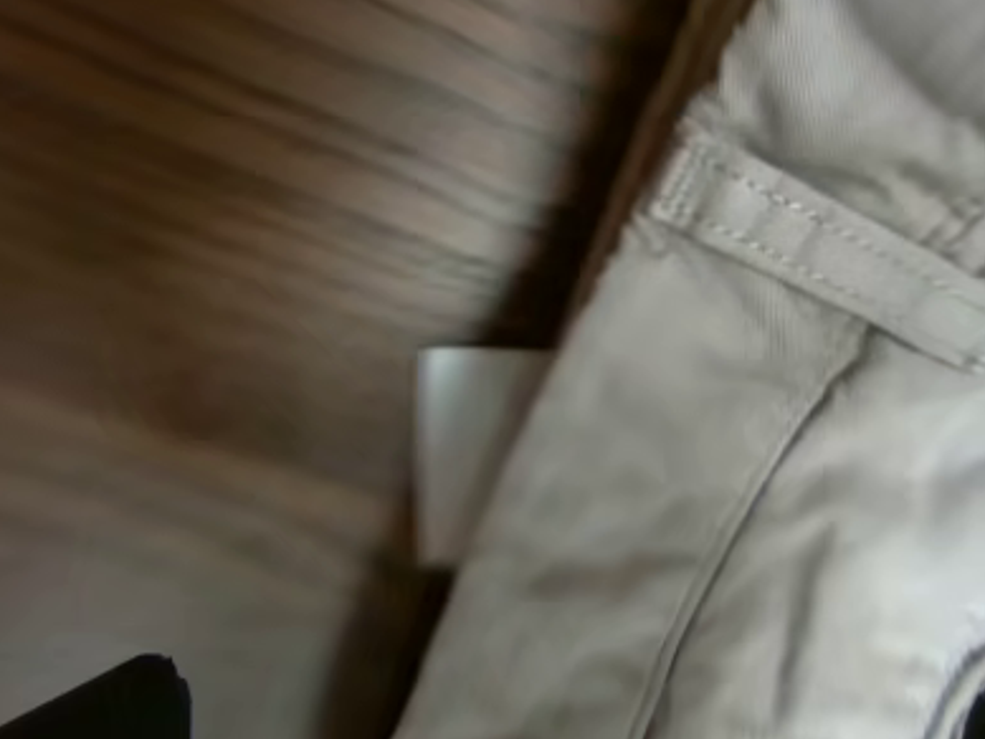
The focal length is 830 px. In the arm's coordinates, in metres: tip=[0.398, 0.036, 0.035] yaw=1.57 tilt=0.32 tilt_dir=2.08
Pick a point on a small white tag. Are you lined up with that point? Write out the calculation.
Small white tag: pixel (454, 449)
Spot straight below the gripper: (503, 544)
Error right in the picture ≈ -0.007 m
Error up in the picture ≈ 0.015 m
Picture right, in the arm's axes = (cos(yaw), sin(yaw)) = (cos(1.57), sin(1.57)) = (0.001, 1.000)
Picture up, in the arm's axes = (-sin(yaw), cos(yaw)) = (-1.000, 0.001)
Move = error right × picture right + error up × picture up = -0.007 × (0.001, 1.000) + 0.015 × (-1.000, 0.001) = (-0.015, -0.007) m
New position = tip + move = (0.398, 0.036) + (-0.015, -0.007) = (0.383, 0.029) m
Distance to move = √((-0.015)² + (-0.007)²) = 0.017 m
Lined up (within 0.02 m)? 0.017 < 0.02, so yes
